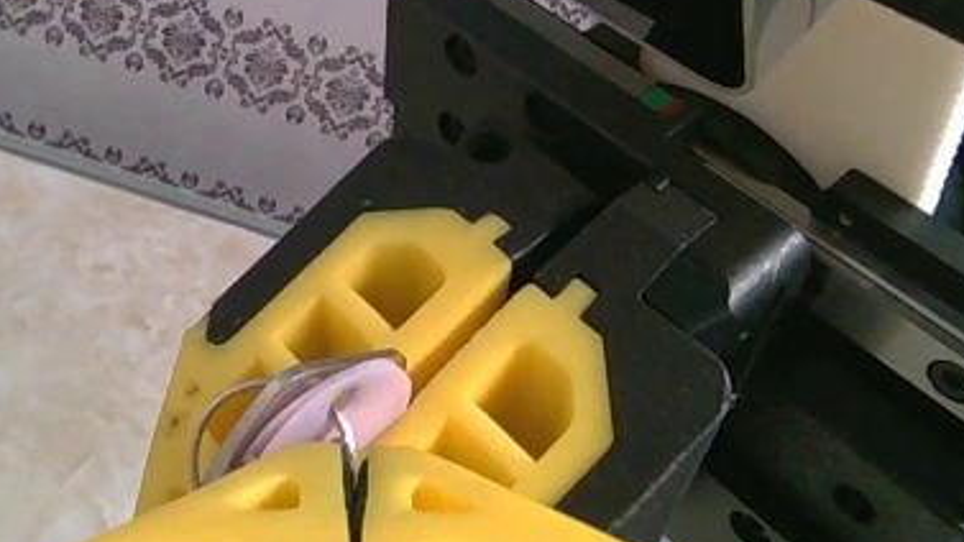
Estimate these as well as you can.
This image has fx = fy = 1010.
- Along the gripper's pointing direction, would the small lilac-purple round-headed key lie beyond a 3 centimeters advance? Write 1 for yes and 0 for no.
- 0
